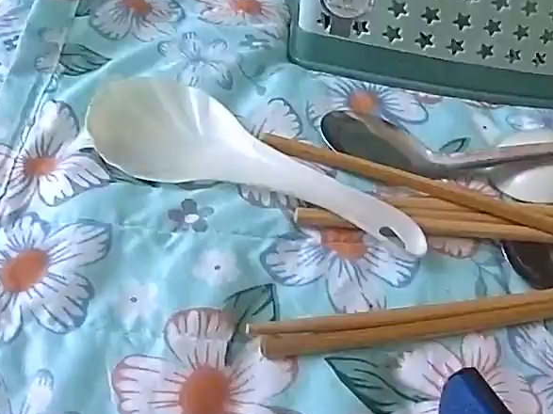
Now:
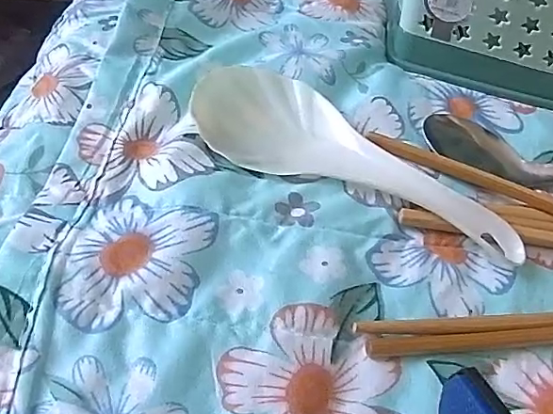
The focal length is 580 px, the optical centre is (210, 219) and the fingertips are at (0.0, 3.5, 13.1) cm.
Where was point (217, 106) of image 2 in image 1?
[114, 119]
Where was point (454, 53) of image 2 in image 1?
[356, 48]
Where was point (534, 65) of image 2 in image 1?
[439, 54]
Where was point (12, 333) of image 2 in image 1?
out of view
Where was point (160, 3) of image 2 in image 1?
[60, 20]
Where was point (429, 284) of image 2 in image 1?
[326, 281]
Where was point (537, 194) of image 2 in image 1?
[442, 184]
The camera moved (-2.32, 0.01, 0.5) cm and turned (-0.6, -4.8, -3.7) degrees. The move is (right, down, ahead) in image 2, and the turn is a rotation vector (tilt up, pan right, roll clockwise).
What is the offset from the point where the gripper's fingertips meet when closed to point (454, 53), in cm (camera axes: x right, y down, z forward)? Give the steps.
Same point in image 1: (356, 48)
Lens distortion: too large to triangulate
Estimated depth ≈ 29.6 cm
Right of the camera ≈ 13.7 cm
Down from the camera ≈ -9.3 cm
From the fingertips = (right, down, depth) - fingertips = (13.7, -9.3, 29.6) - (0.0, 3.5, 13.1) = (13.7, -12.8, 16.5) cm
Between the fingers? no
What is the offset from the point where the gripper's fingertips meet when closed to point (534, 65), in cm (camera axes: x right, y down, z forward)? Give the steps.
Same point in image 1: (439, 54)
Lens distortion: too large to triangulate
Estimated depth ≈ 27.9 cm
Right of the camera ≈ 18.1 cm
Down from the camera ≈ -8.6 cm
From the fingertips = (right, down, depth) - fingertips = (18.1, -8.6, 27.9) - (0.0, 3.5, 13.1) = (18.1, -12.1, 14.8) cm
Between the fingers? no
